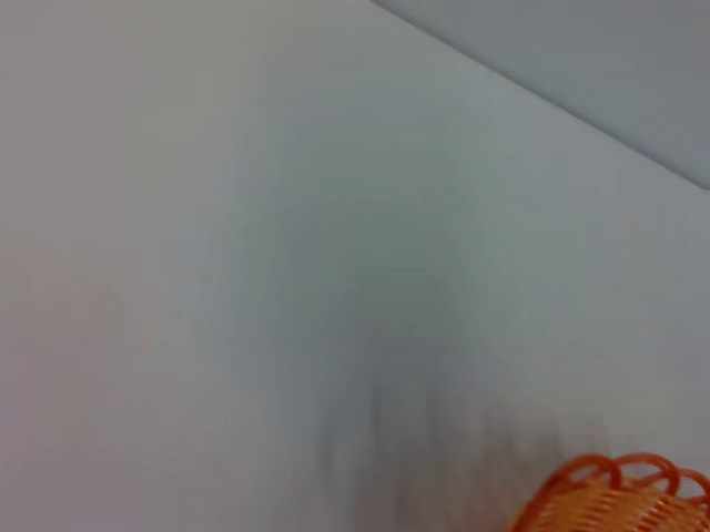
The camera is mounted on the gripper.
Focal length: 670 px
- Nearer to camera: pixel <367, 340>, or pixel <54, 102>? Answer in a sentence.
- Measured from the camera, the closer of pixel <367, 340> and pixel <54, 102> is pixel <54, 102>.
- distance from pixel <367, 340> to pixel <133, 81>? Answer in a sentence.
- Measured in 3D, the distance from pixel <367, 340> to pixel <133, 81> is 4.8 in.
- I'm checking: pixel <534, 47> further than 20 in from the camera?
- No.
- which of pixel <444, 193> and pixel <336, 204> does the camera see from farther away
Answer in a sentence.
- Between pixel <444, 193> and pixel <336, 204>, the more distant from the lens is pixel <444, 193>.
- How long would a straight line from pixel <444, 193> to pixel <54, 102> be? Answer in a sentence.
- A straight line from pixel <444, 193> to pixel <54, 102> would be 6.4 in long.
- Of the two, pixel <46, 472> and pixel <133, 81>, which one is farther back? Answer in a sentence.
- Of the two, pixel <46, 472> and pixel <133, 81>, the farther is pixel <133, 81>.
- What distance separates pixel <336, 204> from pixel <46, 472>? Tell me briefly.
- Straight-line distance, pixel <336, 204> to pixel <46, 472>: 5.5 in.
